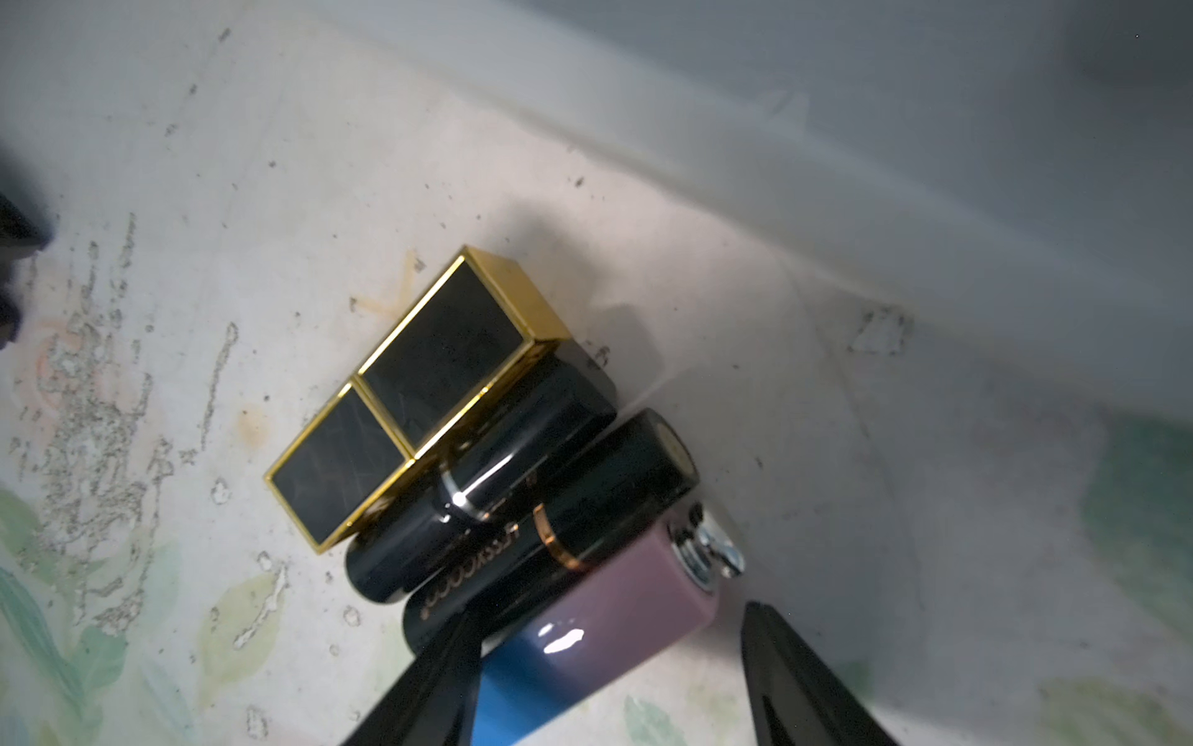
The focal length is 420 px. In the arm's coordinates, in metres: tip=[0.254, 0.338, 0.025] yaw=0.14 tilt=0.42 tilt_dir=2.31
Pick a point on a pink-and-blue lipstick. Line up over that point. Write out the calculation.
Pink-and-blue lipstick: pixel (612, 615)
Where the gripper would land: (604, 625)
Gap right in the image ≈ 0.003 m
Gap up in the image ≈ 0.006 m
Image right, in the arm's axes = (cos(yaw), sin(yaw)) = (cos(0.14), sin(0.14)) = (0.990, 0.140)
Image up, in the arm's axes = (-sin(yaw), cos(yaw)) = (-0.140, 0.990)
Move = gap right · image right + gap up · image up = 0.003 · (0.990, 0.140) + 0.006 · (-0.140, 0.990) = (0.002, 0.006) m
Target = tip + move = (0.254, 0.338) + (0.002, 0.006) = (0.256, 0.344) m
Distance to move = √(0.002² + 0.006²) = 0.006 m
Lined up already (within 0.02 m)? 0.006 < 0.02, so yes
